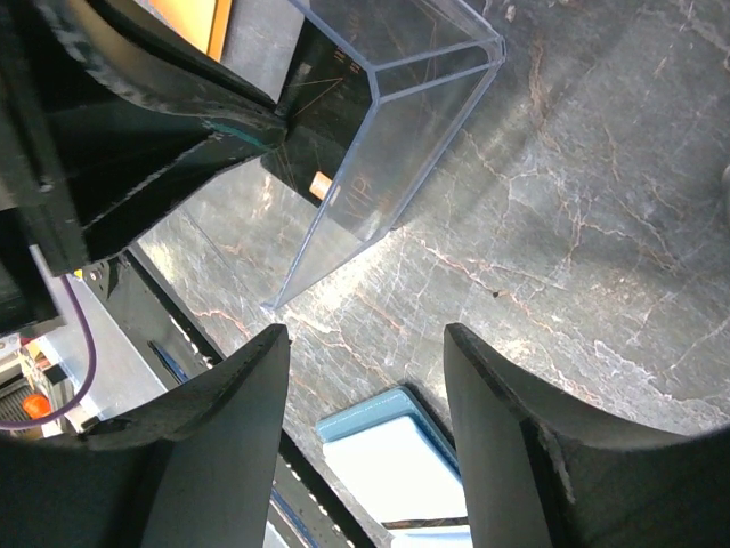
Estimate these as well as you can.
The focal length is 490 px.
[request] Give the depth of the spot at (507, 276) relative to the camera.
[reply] Roughly 0.174 m.
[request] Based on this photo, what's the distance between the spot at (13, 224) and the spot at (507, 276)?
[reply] Approximately 0.146 m.
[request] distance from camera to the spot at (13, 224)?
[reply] It's 0.116 m away.
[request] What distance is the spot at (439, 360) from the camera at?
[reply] Maybe 0.216 m.
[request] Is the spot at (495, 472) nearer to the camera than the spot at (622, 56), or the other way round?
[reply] The spot at (495, 472) is closer.
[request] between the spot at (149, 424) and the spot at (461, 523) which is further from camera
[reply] Farther: the spot at (461, 523)
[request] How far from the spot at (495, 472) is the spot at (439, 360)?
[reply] The distance is about 0.128 m.
